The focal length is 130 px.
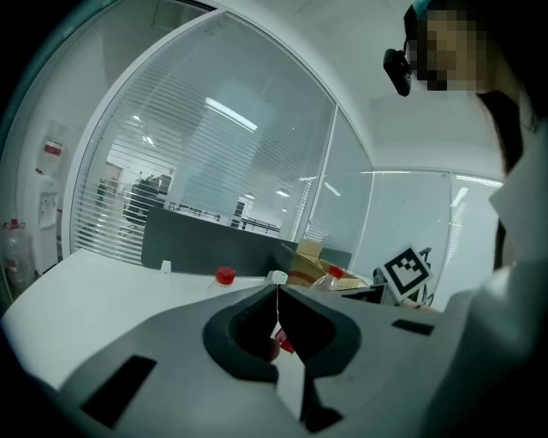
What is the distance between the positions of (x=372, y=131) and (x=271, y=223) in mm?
2173

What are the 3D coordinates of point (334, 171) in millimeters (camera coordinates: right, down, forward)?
(508, -430, 1029)

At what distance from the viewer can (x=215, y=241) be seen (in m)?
0.527

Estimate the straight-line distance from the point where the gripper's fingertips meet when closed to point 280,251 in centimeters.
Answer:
66.6

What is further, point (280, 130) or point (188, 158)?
point (280, 130)

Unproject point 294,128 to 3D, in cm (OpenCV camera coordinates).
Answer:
(11.8, -60.3, 73.4)

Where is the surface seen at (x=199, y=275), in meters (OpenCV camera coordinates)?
(-0.345, 0.248, 0.503)

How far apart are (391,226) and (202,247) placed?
6.714 ft

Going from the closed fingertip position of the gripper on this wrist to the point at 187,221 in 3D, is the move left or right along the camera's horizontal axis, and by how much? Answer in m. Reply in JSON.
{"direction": "left", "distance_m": 0.355}

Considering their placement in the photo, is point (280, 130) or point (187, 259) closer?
point (187, 259)

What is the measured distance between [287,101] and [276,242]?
0.910 meters

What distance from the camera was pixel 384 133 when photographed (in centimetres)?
146.6

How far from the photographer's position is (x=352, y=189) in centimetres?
128.3

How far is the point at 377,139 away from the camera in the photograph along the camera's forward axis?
1.548 meters

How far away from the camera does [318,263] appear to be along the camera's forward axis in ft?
2.390

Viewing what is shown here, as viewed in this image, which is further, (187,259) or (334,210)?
(334,210)

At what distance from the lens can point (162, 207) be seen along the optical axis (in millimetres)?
434

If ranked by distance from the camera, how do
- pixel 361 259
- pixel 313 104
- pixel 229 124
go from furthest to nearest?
pixel 361 259, pixel 313 104, pixel 229 124

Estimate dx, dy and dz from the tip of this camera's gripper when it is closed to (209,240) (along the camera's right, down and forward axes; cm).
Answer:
(-29.2, 3.2, 40.1)

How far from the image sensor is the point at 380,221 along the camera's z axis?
1502 millimetres

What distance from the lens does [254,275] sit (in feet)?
2.240

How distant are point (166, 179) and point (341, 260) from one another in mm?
1609

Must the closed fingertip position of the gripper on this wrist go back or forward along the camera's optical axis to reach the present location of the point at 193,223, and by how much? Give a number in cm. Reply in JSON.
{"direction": "forward", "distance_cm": 35.1}

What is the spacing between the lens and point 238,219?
654 millimetres

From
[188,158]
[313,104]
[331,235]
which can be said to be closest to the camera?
[188,158]

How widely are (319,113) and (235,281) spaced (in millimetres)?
1325

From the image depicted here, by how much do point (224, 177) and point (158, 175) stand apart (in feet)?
0.952
